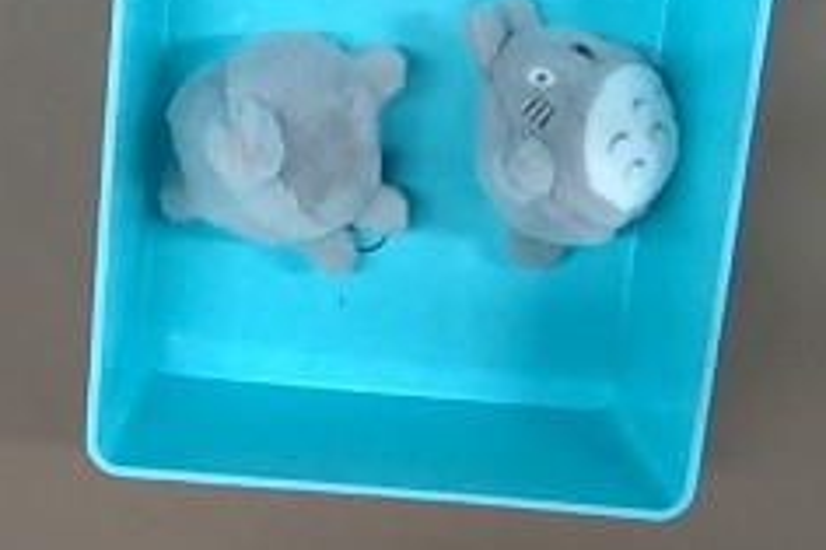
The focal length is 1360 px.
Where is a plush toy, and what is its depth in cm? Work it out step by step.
Position in the image: (274, 127)
Edges: (281, 242), (300, 33)
Apparent size = √((300 − 281)² + (242 − 33)²) = 210 px
Physical size ≈ 8.7 cm
Depth = focal length × physical size / apparent size = 1360 × 8.7 / 210 = 56.3 cm
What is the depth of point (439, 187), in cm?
61.9
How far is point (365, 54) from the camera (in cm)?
57.8
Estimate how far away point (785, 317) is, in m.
0.628
